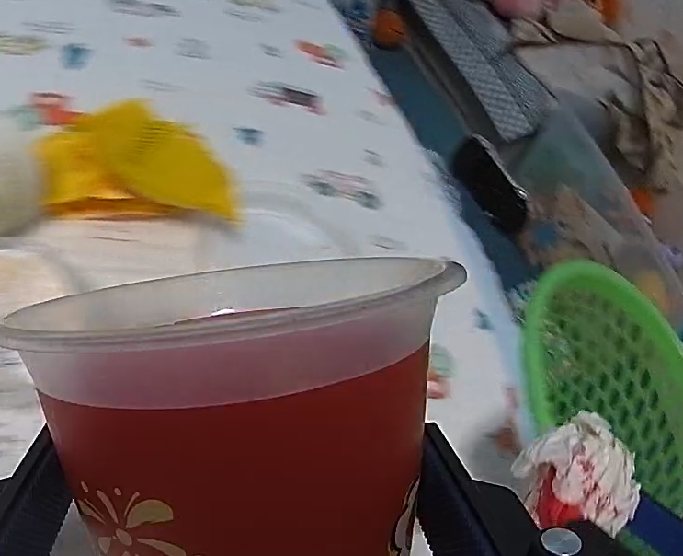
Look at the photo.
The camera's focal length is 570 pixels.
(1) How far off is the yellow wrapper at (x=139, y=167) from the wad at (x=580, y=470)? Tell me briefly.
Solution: Best guess: 22 cm.
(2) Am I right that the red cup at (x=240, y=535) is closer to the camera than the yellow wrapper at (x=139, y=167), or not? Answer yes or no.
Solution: Yes.
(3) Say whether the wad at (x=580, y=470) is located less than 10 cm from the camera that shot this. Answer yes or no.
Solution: No.
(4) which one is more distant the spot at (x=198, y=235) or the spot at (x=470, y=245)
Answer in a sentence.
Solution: The spot at (x=470, y=245) is farther.
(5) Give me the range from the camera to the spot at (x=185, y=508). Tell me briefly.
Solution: Depth: 8 cm.
